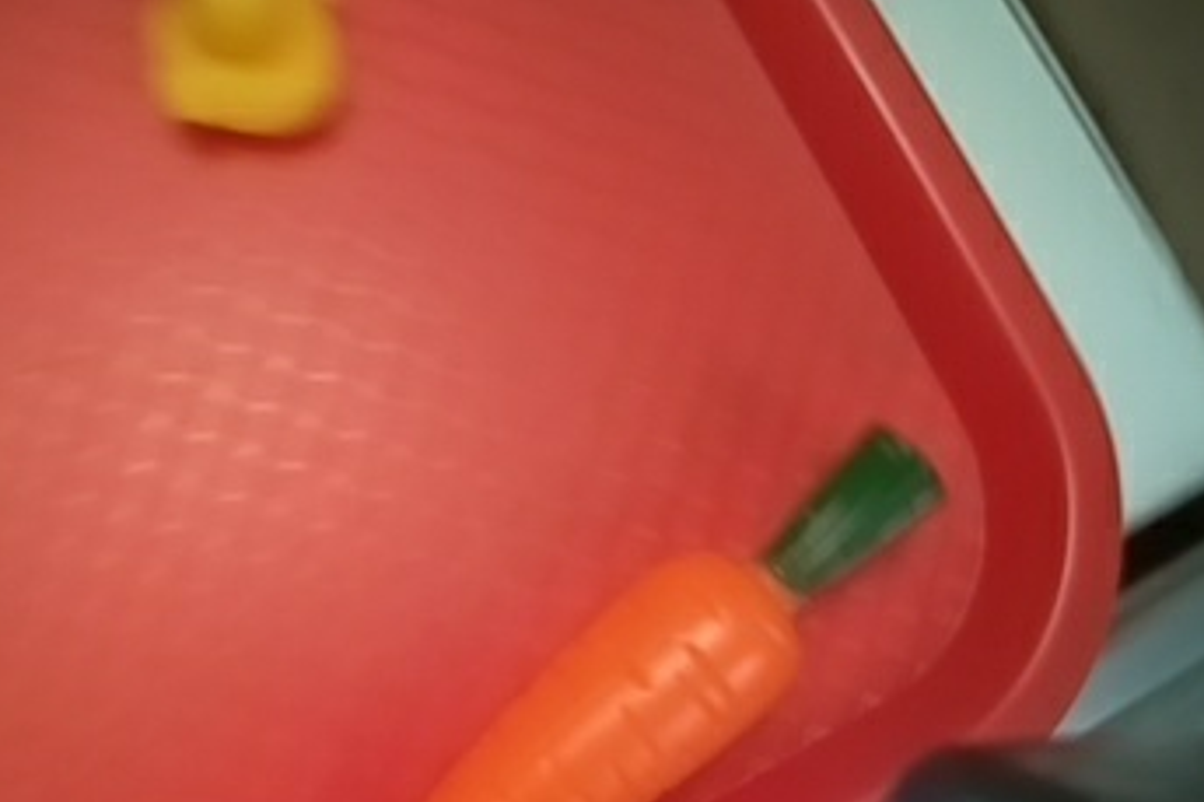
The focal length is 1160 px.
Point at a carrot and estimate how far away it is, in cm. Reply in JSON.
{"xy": [694, 656], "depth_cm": 18.2}
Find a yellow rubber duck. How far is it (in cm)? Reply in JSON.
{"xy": [243, 26], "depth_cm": 19.4}
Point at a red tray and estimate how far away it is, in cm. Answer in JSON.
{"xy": [302, 432], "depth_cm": 20.6}
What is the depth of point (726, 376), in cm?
21.5
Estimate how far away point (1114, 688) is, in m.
0.203
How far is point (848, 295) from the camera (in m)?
0.219
